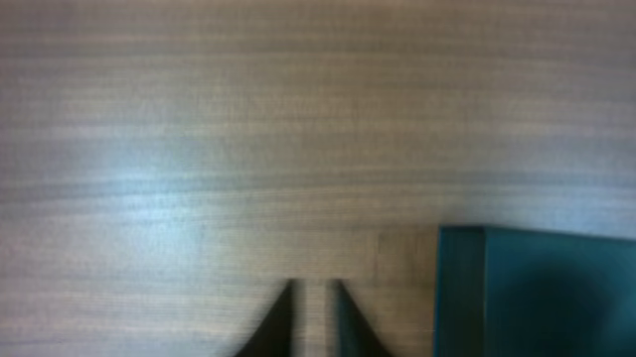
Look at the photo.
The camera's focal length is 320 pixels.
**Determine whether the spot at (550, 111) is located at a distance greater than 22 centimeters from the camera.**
Yes.

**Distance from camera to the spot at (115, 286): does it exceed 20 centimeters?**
Yes.

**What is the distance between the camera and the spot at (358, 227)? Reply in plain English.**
I'd say 30.9 centimeters.

